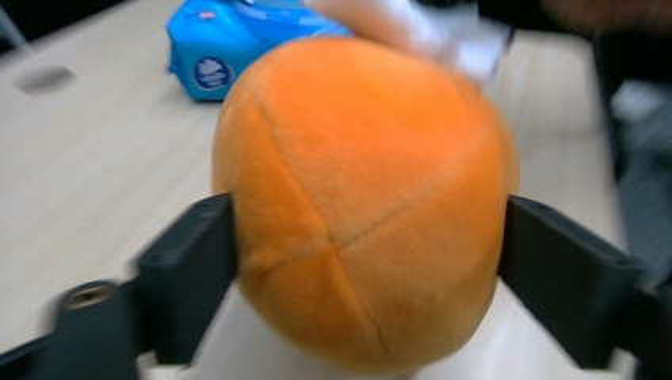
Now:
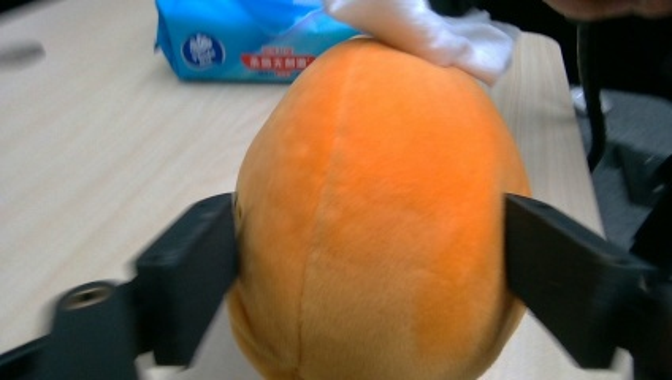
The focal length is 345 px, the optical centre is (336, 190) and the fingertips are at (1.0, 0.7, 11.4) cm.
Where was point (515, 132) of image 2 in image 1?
[533, 145]
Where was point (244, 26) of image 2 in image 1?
[250, 48]
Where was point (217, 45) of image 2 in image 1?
[226, 67]
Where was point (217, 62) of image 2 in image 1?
[226, 83]
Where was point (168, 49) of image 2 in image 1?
[181, 72]
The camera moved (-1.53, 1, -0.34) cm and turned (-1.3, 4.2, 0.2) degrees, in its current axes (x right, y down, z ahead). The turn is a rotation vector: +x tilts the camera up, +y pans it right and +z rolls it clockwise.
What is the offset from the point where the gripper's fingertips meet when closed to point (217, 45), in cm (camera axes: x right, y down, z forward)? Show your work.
In image 1: (226, 67)
Lens distortion: small
Without the rotation = (226, 67) rotated by (1.3, -4.2, -0.2) degrees = (196, 55)
Parallax in x = 196 - 217 = -21 px
Pixels from centre = 196 - 336 = -140 px
Depth = (focal length * move right - pixels from centre * move ahead) / parallax = (345 * (-1.53) - (-140) * (-0.34)) / (-21) = (-527.85 - 47.6) / (-21) = -575.45 / (-21) = 27.4 cm
Right of the camera = (x - centre x) * depth / focal length = (217 - 336) * 27.4 / 345 = -9.5 cm
Down from the camera = (y - centre y) * depth / focal length = (45 - 190) * 27.4 / 345 = -11.5 cm
Offset = (right, down, depth) - fingertips = (-9.5, -11.5, 27.4) - (1.0, 0.7, 11.4) = (-10.5, -12.2, 16.0) cm
Between the fingers? no
